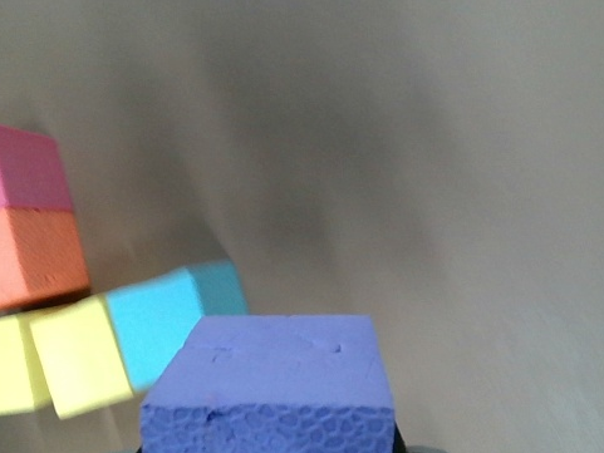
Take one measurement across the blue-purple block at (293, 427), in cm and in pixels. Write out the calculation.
True span ≈ 5.8 cm
Edges: (142, 427), (393, 427)
Span in the image = 393 − 142 = 251 px
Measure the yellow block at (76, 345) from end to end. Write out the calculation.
True span ≈ 6.5 cm
Edges: (65, 307), (96, 408)
Span in the image = √((96 − 65)² + (408 − 307)²) = 106 px
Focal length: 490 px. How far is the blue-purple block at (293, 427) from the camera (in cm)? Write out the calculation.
Distance from the camera = focal length × true span ÷ span in the image = 490 × 5.8 ÷ 251 = 11.3 cm
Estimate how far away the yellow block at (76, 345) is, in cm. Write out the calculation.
Distance from the camera = focal length × true span ÷ span in the image = 490 × 6.5 ÷ 106 = 30.0 cm
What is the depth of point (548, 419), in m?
0.284
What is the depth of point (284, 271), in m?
0.325
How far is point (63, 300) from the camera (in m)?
0.367
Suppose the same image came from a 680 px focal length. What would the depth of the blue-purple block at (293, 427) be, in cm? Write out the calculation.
Distance from the camera = focal length × true span ÷ span in the image = 680 × 5.8 ÷ 251 = 15.7 cm
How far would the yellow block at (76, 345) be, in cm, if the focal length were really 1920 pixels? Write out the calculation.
Distance from the camera = focal length × true span ÷ span in the image = 1920 × 6.5 ÷ 106 = 117.7 cm
